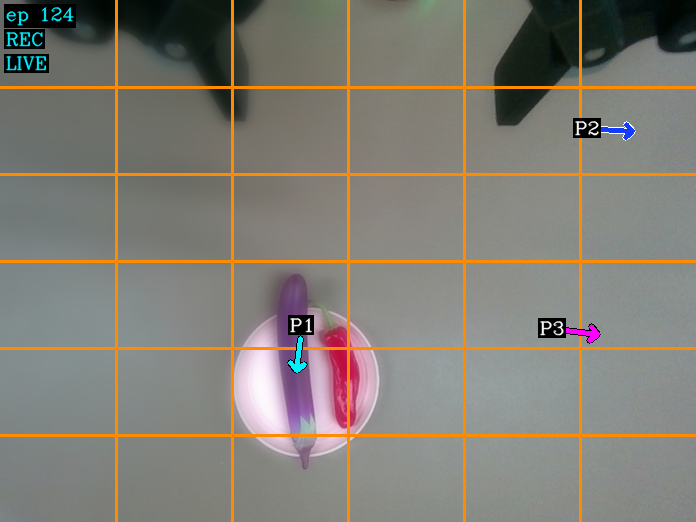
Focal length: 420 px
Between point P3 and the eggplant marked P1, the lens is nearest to the eggplant marked P1.
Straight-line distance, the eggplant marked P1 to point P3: 46.0 centimetres.
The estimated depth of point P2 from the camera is 69.6 centimetres.
